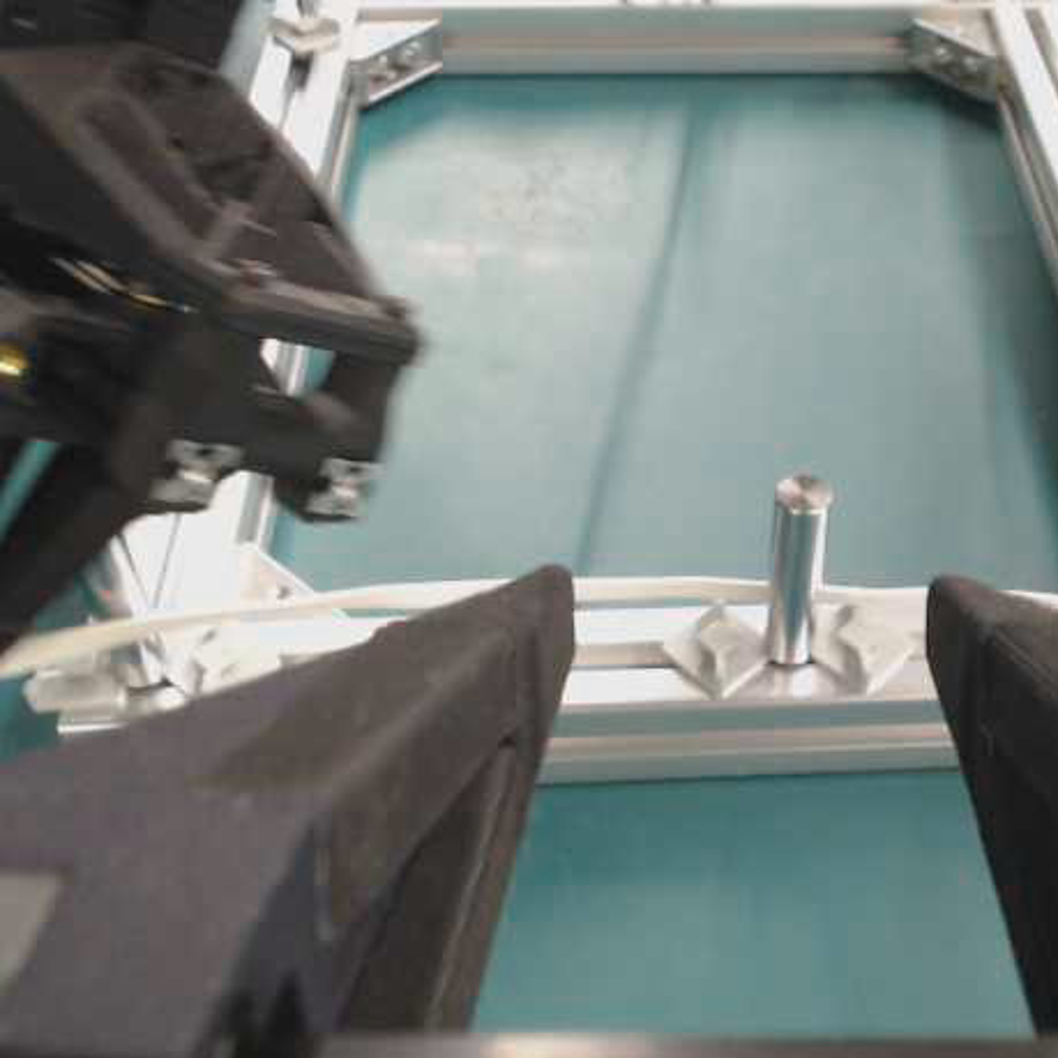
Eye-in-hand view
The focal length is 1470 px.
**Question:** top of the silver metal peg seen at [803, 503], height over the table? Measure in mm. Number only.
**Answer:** 81

